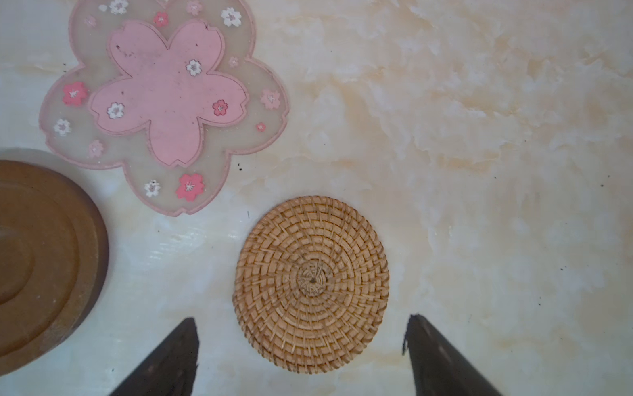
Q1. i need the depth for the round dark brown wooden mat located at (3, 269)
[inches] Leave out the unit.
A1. 5.7

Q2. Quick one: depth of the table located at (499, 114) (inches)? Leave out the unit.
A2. 9.4

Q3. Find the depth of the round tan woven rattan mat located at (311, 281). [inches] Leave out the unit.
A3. 7.5

